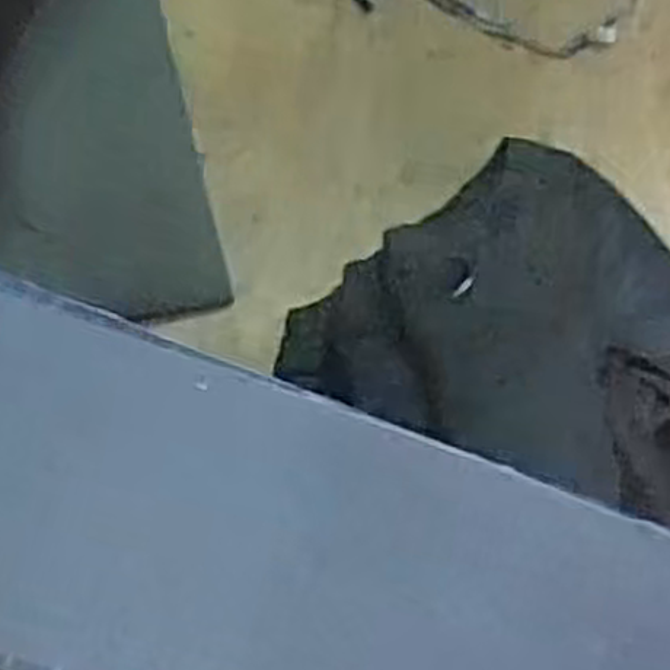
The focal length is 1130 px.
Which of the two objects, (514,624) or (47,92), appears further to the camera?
(47,92)

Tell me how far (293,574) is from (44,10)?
1238 millimetres

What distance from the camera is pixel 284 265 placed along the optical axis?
145.8cm

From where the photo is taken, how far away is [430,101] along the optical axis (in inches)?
61.65

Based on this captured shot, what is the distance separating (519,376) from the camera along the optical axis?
1176mm

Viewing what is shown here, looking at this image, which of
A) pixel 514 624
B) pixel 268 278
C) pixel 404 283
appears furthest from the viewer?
pixel 268 278

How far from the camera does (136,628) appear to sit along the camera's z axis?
42.1 centimetres

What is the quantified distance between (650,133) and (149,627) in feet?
4.263

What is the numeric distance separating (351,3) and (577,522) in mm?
1289

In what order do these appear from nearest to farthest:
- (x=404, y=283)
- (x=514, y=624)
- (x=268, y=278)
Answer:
(x=514, y=624), (x=404, y=283), (x=268, y=278)

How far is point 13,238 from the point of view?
133.5 cm

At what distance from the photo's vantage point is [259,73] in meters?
1.547

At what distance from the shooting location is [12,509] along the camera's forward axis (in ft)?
1.430

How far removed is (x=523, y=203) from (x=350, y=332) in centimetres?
21.5

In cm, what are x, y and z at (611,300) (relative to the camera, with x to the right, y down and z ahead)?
(27.7, -3.2, 118.6)

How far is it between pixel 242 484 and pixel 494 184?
802 mm

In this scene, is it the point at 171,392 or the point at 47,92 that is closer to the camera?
the point at 171,392

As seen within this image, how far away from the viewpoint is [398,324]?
3.746 ft

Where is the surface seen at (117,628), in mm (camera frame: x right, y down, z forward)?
(-83, 112, 420)

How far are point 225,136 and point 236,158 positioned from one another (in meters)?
0.034

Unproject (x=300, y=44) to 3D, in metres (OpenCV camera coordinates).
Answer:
(-0.049, -0.388, 1.570)

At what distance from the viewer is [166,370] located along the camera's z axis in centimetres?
46.4
